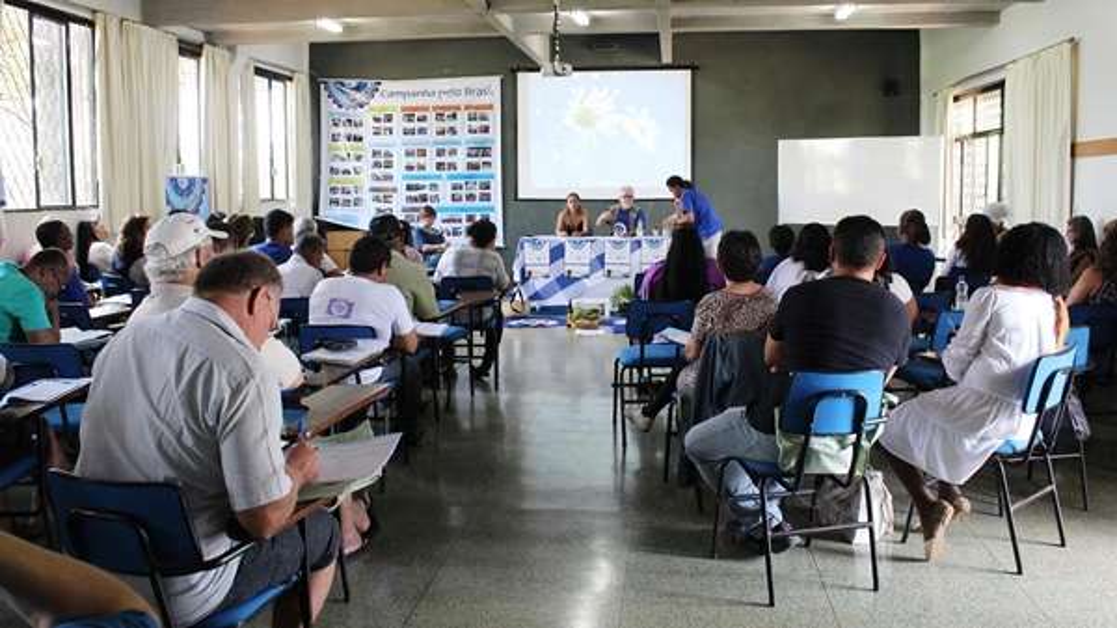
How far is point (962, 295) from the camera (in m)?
6.129
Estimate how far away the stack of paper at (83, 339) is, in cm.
464.1
